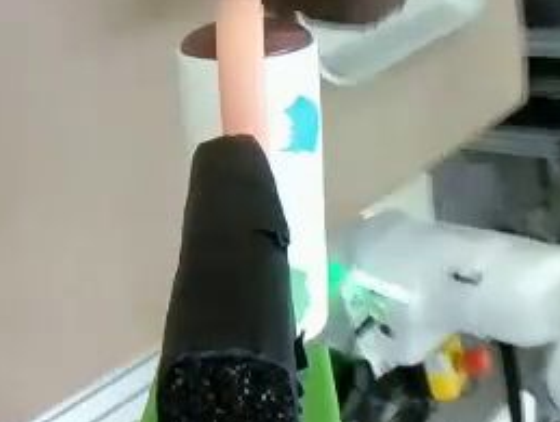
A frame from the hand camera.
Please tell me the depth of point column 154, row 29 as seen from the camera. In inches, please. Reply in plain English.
In camera coordinates, point column 154, row 29 has a depth of 21.3 in.
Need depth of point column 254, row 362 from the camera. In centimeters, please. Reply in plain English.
The range from the camera to point column 254, row 362 is 10.6 cm.
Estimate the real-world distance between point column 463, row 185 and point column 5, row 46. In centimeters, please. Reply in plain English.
The Euclidean distance from point column 463, row 185 to point column 5, row 46 measures 222.6 cm.
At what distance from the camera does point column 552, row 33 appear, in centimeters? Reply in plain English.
Point column 552, row 33 appears at a camera distance of 203.3 cm.
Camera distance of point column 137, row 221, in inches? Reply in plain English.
Point column 137, row 221 appears at a camera distance of 21.9 in.
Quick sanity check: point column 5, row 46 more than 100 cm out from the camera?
No.
